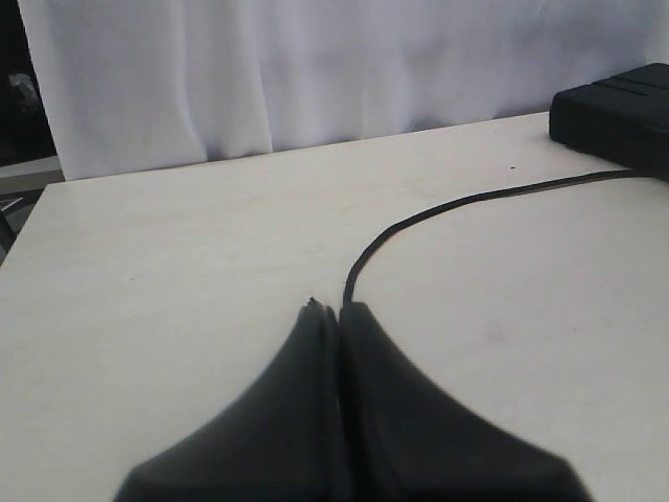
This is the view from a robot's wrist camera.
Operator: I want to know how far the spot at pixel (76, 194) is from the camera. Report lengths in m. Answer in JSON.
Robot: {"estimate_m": 0.613}
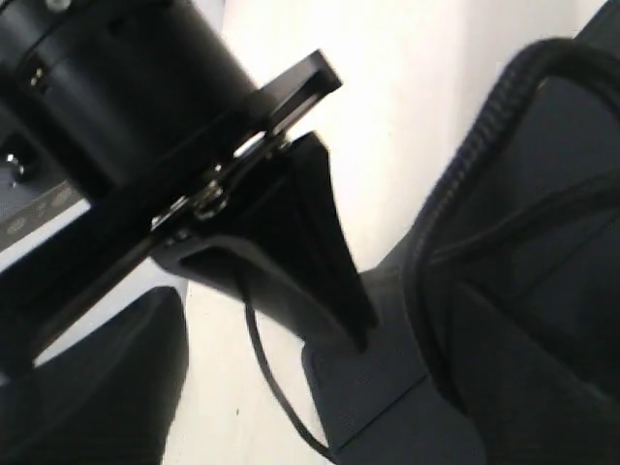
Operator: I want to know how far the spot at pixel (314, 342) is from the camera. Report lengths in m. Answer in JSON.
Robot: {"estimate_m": 0.170}
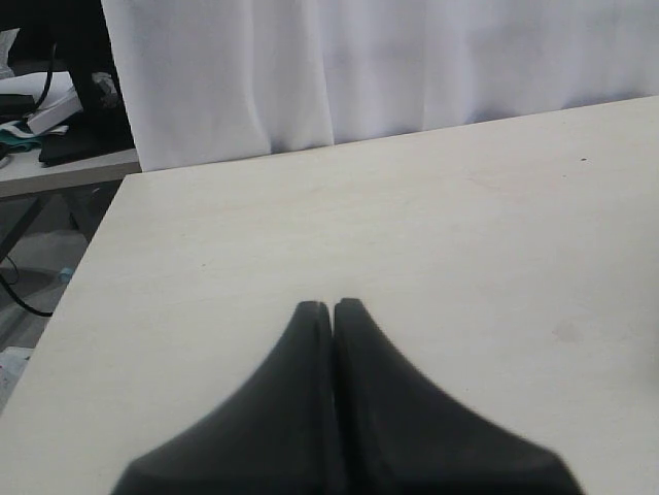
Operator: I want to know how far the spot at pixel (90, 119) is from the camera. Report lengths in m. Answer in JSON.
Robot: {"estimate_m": 0.806}
